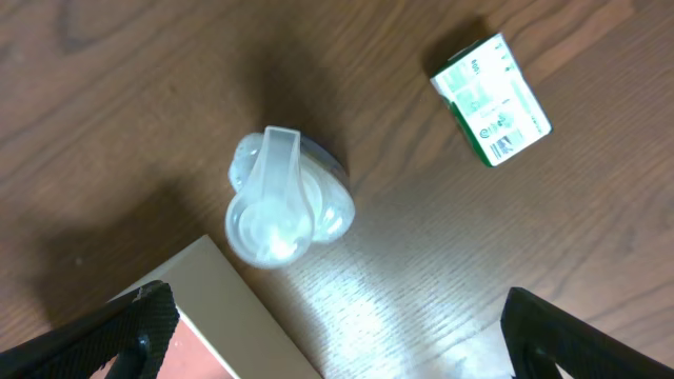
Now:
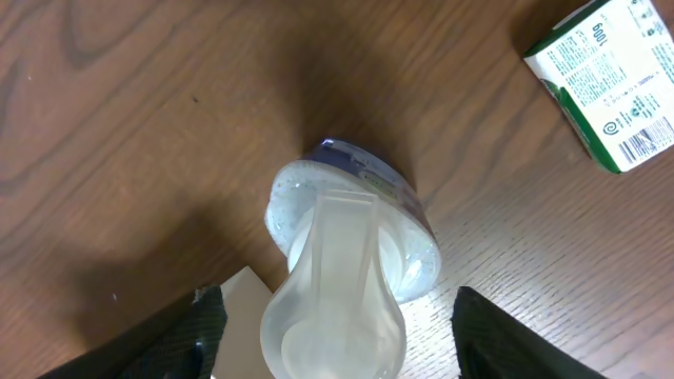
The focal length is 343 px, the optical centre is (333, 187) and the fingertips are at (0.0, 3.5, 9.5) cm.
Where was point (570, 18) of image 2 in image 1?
[458, 54]
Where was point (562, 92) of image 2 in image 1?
[453, 105]
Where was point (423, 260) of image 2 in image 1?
[340, 207]
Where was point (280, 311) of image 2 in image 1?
[238, 204]
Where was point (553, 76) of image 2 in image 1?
[447, 93]
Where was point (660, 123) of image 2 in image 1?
[515, 132]
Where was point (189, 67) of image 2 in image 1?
[169, 63]
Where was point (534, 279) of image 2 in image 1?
[437, 251]
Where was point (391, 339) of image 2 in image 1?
[308, 223]
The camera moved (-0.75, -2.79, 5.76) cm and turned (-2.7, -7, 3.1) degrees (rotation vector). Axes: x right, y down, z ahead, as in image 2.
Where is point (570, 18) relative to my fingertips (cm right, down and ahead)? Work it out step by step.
In image 1: (458, 54)
Lens distortion: small
Without the rotation = (458, 54) rotated by (2.7, 7, -3.1) degrees = (503, 19)
Shift in x = 503 - 570 = -67 px
Pixels from centre = 503 - 333 = 170 px
Depth = (focal length * move right - pixels from centre * move ahead) / shift = (343 * (-0.75) - 170 * 5.76) / (-67) = (-257.25 - 979.2) / (-67) = -1236.45 / (-67) = 18.5 cm
Right of the camera: about 12.9 cm
Down from the camera: about -9.3 cm
Offset = (right, down, depth) - fingertips = (12.9, -9.3, 18.5) - (0.0, 3.5, 9.5) = (12.9, -12.8, 9.0) cm
Between the fingers? no
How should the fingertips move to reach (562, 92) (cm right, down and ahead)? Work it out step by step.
In image 1: (453, 105)
Lens distortion: small
Without the rotation = (453, 105) rotated by (2.7, 7, -3.1) degrees = (499, 75)
Shift in x = 499 - 562 = -63 px
Pixels from centre = 499 - 333 = 166 px
Depth = (focal length * move right - pixels from centre * move ahead) / shift = (343 * (-0.75) - 166 * 5.76) / (-63) = (-257.25 - 956.16) / (-63) = -1213.41 / (-63) = 19.3 cm
Right of the camera: about 13.1 cm
Down from the camera: about -5.4 cm
Offset = (right, down, depth) - fingertips = (13.1, -5.4, 19.3) - (0.0, 3.5, 9.5) = (13.1, -8.9, 9.8) cm
Between the fingers? no
